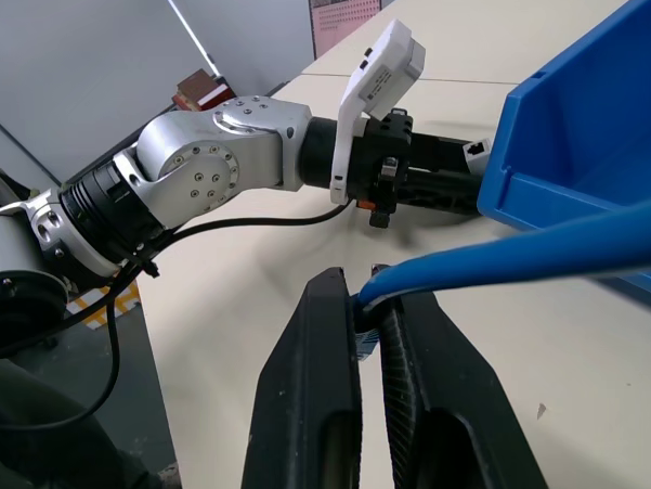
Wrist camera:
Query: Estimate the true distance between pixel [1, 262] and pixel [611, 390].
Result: Close to 30.7 centimetres.
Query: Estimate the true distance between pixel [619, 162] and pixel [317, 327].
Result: Close to 25.2 centimetres.
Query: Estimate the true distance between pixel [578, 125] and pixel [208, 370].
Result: Close to 27.7 centimetres.
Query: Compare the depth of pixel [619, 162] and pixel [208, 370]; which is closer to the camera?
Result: Pixel [619, 162] is in front.
